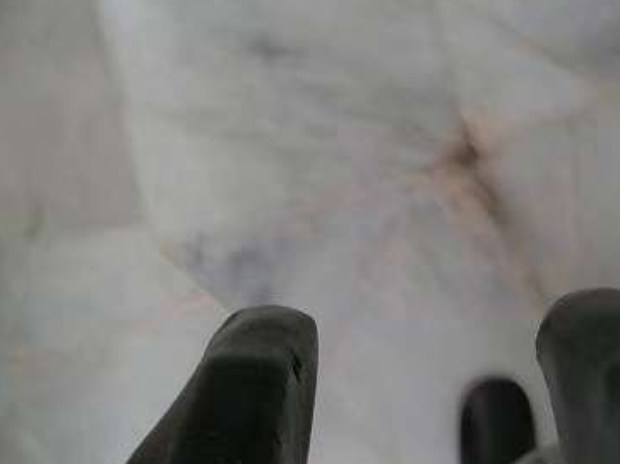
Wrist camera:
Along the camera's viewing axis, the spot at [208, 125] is 683 mm out.
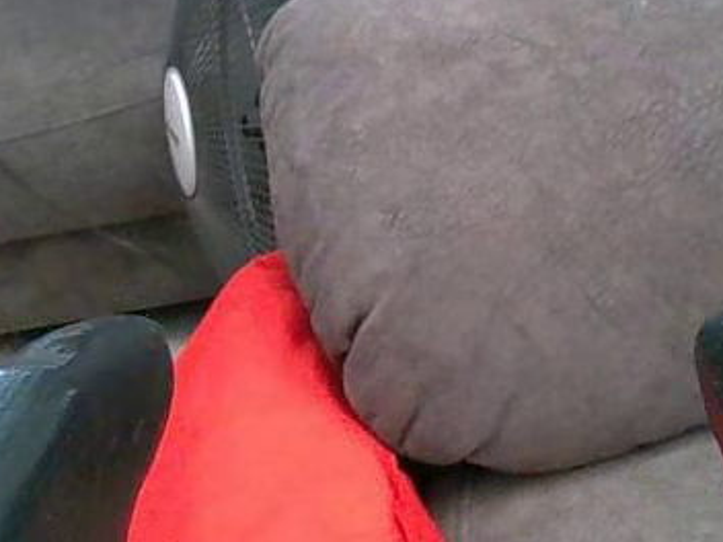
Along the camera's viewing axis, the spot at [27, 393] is 74 mm out.
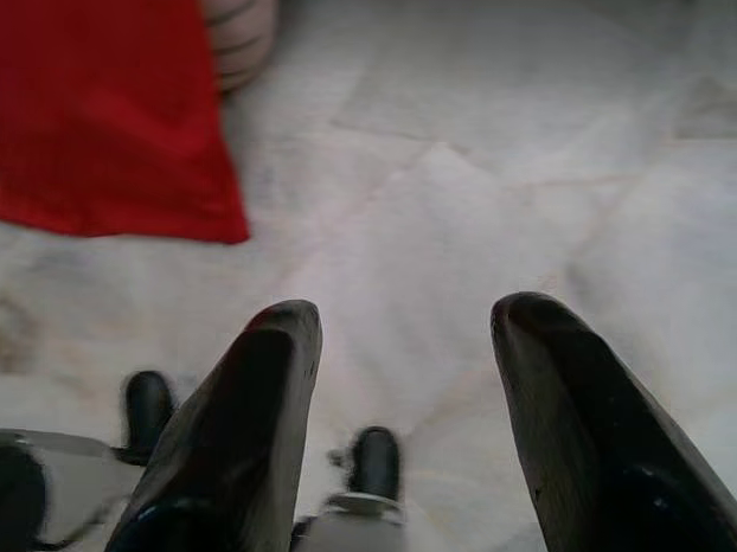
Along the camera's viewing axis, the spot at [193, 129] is 553 mm out.
